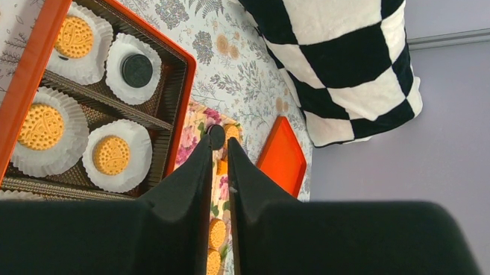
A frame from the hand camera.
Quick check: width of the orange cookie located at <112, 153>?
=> 47 millimetres
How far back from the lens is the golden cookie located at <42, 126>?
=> 332 millimetres
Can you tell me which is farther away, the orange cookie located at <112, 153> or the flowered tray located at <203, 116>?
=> the flowered tray
